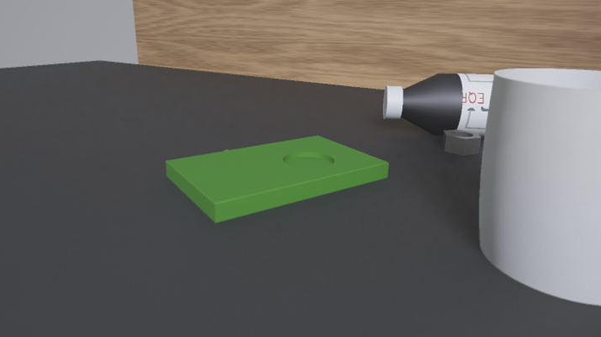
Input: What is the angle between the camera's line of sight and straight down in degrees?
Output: 70
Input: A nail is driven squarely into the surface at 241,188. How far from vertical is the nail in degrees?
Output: 0
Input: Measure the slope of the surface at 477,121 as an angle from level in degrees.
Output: 73
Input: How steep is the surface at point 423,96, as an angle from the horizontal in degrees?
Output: 64
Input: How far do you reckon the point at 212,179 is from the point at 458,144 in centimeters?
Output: 19.6
